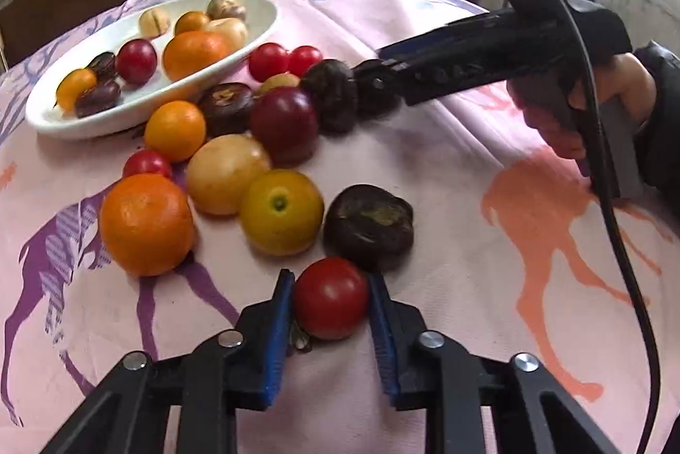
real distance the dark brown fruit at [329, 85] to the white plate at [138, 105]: 113 millimeters
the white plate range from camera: 156 millimeters
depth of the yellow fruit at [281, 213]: 120 millimeters
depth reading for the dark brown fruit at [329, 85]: 161 millimeters
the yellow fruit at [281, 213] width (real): 33 millimeters
